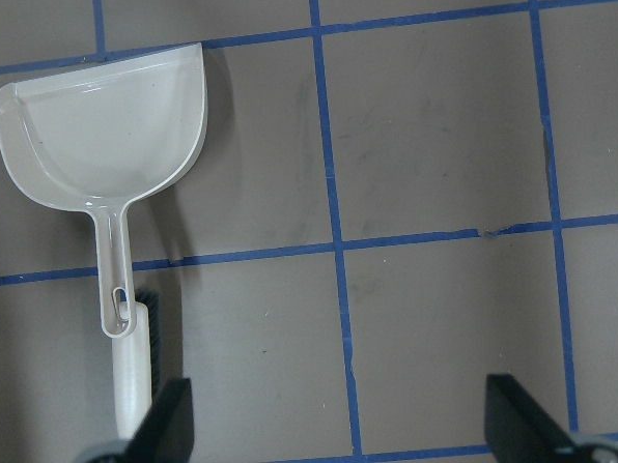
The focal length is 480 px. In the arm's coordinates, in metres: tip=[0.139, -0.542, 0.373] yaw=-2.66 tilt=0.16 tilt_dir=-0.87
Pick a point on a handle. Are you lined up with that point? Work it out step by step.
Handle: at (111, 234)
Going straight down, the gripper lands at: (328, 285)
Offset right in the image ≈ -0.211 m
Offset up in the image ≈ 0.060 m
Image right, in the arm's axes = (cos(yaw), sin(yaw)) = (cos(-2.66), sin(-2.66)) = (-0.886, -0.463)
Image up, in the arm's axes = (-sin(yaw), cos(yaw)) = (0.463, -0.886)
Move = offset right * image right + offset up * image up = -0.211 * (-0.886, -0.463) + 0.060 * (0.463, -0.886) = (0.215, 0.045) m
Target = tip + move = (0.139, -0.542) + (0.215, 0.045) = (0.354, -0.497) m
Length of the move = sqrt(0.215^2 + 0.045^2) = 0.220 m
Lined up (within 0.02 m)? 0.220 >= 0.02, so no
